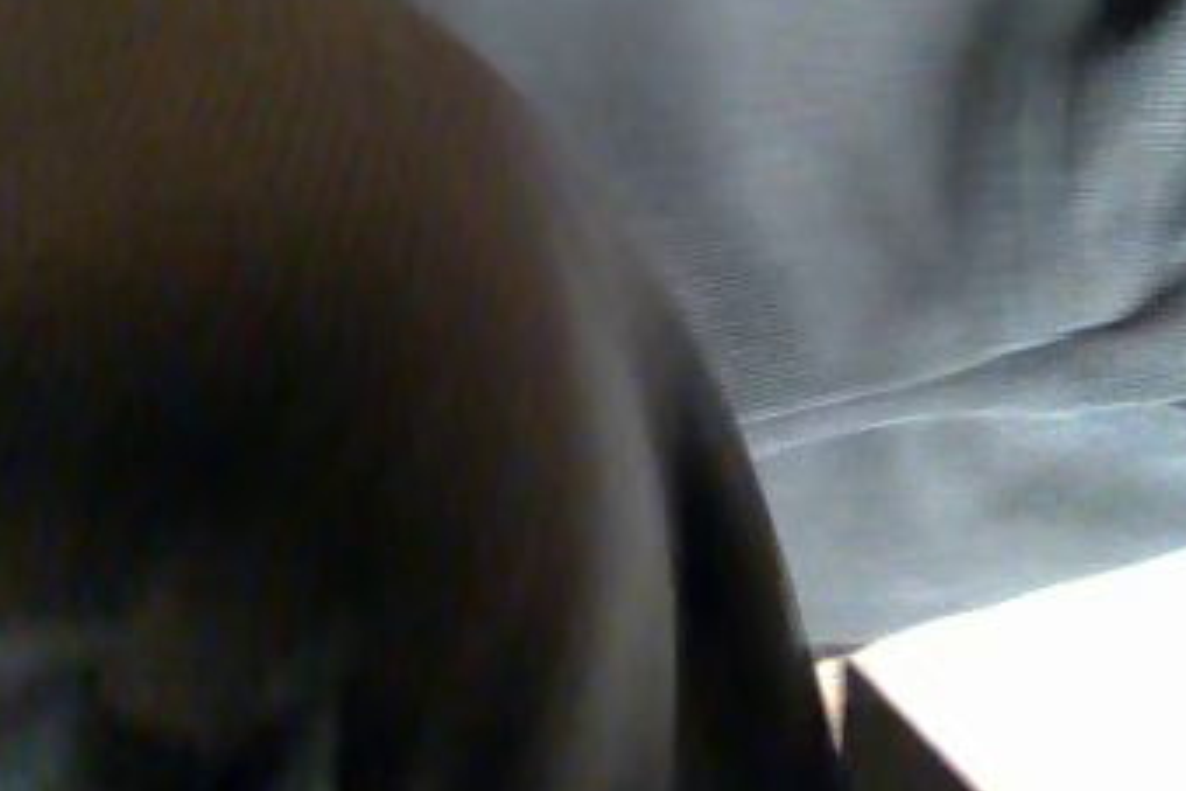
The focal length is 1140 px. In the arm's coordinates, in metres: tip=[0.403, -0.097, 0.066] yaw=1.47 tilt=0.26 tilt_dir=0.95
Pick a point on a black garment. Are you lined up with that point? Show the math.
Black garment: pixel (131, 537)
Going straight down, the gripper lands at: (556, 508)
Gap right in the picture ≈ -0.042 m
Gap up in the picture ≈ -0.004 m
Picture right, in the arm's axes = (cos(yaw), sin(yaw)) = (cos(1.47), sin(1.47)) = (0.101, 0.995)
Picture up, in the arm's axes = (-sin(yaw), cos(yaw)) = (-0.995, 0.101)
Move = gap right × picture right + gap up × picture up = -0.042 × (0.101, 0.995) + (-0.004) × (-0.995, 0.101) = (0.000, -0.042) m
Goal = tip + move = (0.403, -0.097) + (0.000, -0.042) = (0.403, -0.139) m
Distance to move = √(0.000² + (-0.042)²) = 0.042 m
Lined up (within 0.02 m)? 0.042 ≥ 0.02, so no
